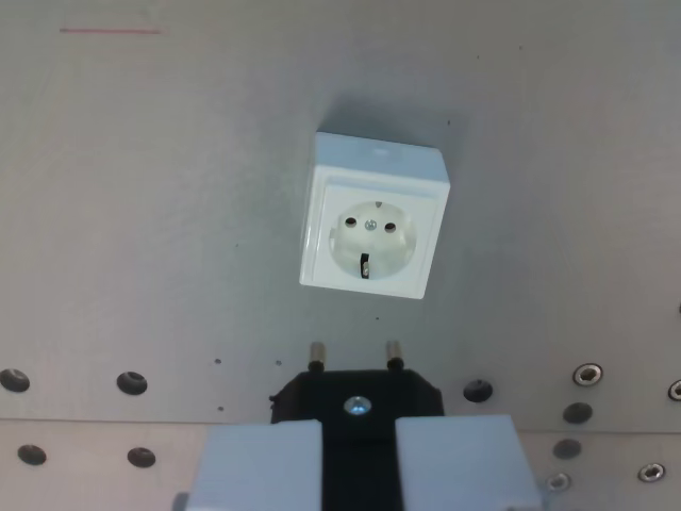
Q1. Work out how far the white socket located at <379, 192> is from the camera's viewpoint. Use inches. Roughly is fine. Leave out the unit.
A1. 11

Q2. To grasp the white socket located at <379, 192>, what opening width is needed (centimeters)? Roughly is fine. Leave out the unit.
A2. 6

